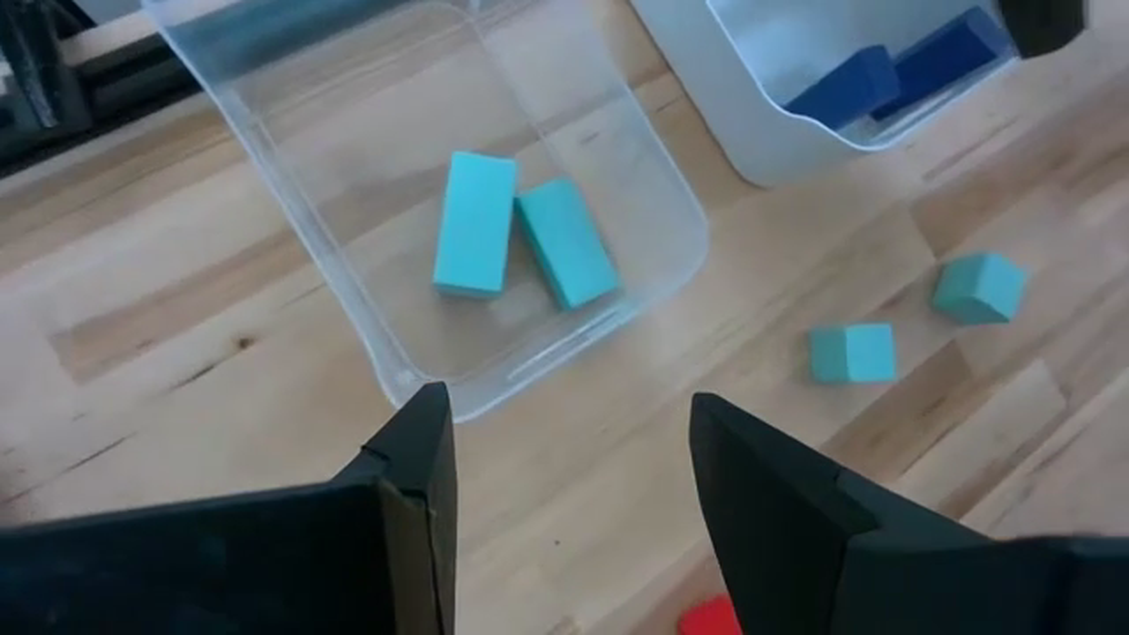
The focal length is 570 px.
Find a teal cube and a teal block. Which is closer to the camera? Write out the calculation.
Teal cube: at (978, 297), depth ≈ 31.7 cm
Teal block: at (471, 253), depth ≈ 25.4 cm
Depths: 25.4 < 31.7
Answer: teal block
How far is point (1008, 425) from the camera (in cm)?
35.0
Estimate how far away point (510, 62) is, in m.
0.301
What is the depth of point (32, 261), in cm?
24.5
